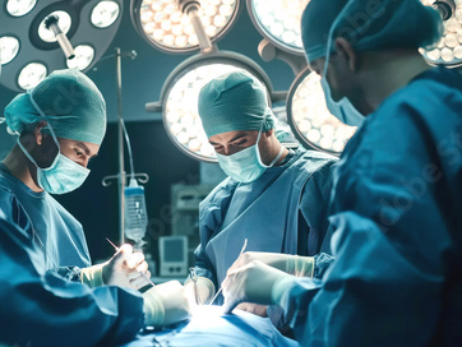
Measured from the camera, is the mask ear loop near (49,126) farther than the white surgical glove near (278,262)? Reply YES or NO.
YES
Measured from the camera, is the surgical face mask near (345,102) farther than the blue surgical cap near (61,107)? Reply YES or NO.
NO
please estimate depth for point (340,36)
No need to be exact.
About 114 cm from the camera.
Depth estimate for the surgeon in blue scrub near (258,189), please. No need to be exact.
About 163 cm.
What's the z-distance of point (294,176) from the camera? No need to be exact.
I'd say 157 cm.
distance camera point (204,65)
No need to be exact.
About 181 cm from the camera.
